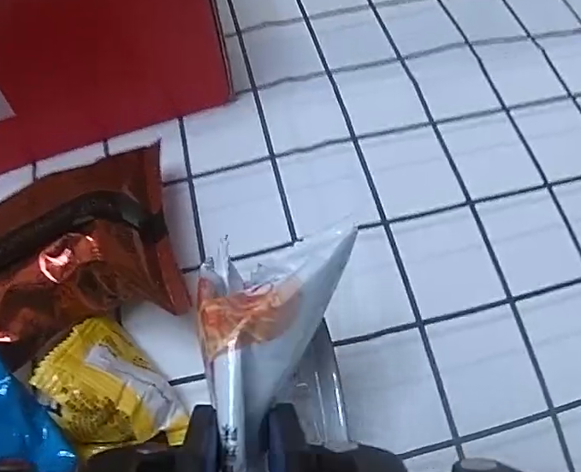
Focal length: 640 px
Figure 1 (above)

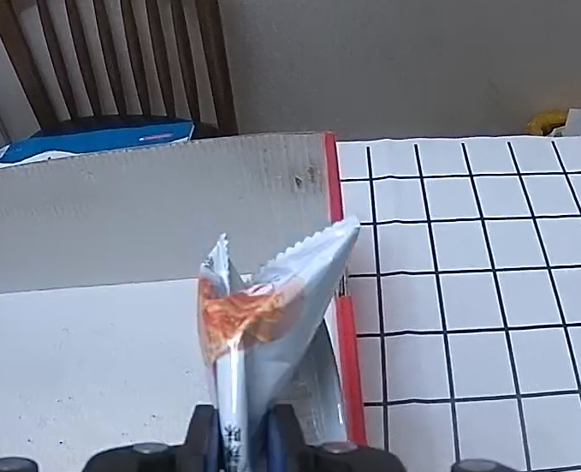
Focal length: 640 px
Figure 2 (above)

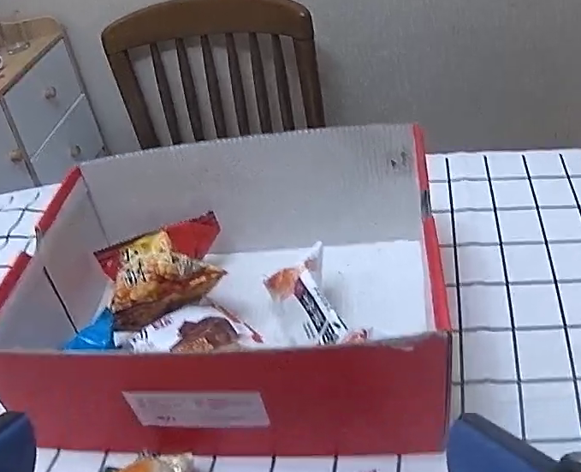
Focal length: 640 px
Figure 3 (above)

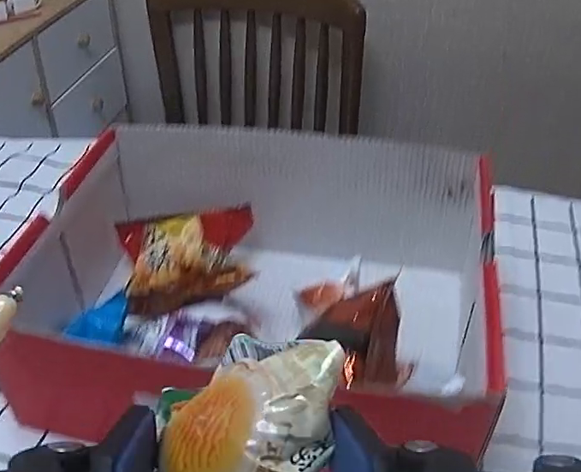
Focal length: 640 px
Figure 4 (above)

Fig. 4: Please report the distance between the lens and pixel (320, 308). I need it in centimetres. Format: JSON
{"result_cm": 39.2}
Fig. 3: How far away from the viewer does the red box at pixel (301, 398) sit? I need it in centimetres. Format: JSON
{"result_cm": 32.5}
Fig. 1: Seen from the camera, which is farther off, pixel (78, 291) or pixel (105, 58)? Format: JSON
{"result": "pixel (105, 58)"}
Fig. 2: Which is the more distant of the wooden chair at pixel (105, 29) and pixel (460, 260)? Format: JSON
{"result": "wooden chair at pixel (105, 29)"}
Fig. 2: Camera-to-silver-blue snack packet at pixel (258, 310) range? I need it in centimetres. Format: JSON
{"result_cm": 13.0}
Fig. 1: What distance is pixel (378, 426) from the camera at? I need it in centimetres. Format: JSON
{"result_cm": 21.3}
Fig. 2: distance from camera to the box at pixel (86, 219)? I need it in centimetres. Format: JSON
{"result_cm": 37.5}
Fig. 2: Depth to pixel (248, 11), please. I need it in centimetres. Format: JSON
{"result_cm": 108.5}
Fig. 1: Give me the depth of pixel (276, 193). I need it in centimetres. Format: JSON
{"result_cm": 27.1}
